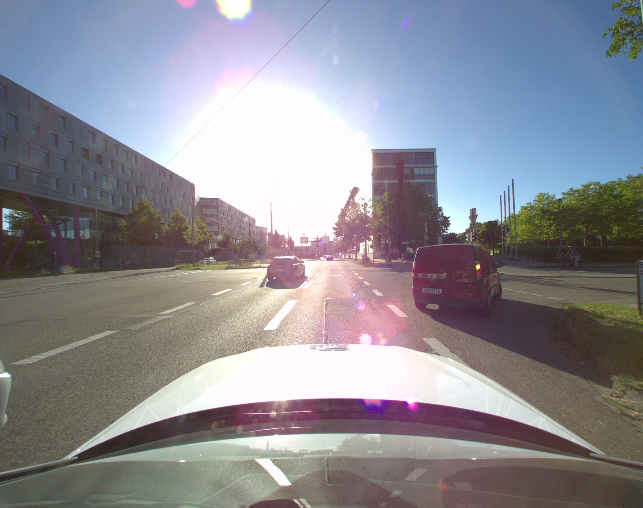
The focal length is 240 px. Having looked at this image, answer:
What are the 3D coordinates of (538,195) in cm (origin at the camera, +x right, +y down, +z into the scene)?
(4582, -1212, 5189)

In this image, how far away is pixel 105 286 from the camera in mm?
12565

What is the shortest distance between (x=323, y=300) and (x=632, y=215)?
46294mm

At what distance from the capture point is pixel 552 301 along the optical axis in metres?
7.48

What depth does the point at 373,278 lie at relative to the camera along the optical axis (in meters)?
15.0

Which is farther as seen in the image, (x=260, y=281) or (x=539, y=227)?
(x=539, y=227)

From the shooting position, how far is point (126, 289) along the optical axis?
11496 millimetres

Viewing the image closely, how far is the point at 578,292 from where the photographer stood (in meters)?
9.01

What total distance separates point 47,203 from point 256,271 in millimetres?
49134

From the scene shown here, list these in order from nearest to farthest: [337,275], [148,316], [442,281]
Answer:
[442,281]
[148,316]
[337,275]

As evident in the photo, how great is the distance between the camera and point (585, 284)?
11.1 metres

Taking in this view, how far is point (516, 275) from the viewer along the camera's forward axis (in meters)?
15.0

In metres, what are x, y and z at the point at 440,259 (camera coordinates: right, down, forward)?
(2.73, 0.15, 5.73)

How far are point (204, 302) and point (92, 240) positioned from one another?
61498mm

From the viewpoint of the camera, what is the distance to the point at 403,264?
102 ft

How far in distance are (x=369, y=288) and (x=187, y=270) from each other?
24875 mm

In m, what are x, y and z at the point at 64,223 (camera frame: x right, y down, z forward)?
(-50.60, -5.63, 46.58)

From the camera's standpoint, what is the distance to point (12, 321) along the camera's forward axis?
19.2 ft

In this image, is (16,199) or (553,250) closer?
(553,250)

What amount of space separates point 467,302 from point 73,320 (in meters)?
9.40

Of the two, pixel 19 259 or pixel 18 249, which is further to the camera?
pixel 19 259

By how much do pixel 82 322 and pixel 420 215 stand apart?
4710 cm

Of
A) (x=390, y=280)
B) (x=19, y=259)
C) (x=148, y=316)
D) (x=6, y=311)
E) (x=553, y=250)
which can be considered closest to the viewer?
(x=148, y=316)
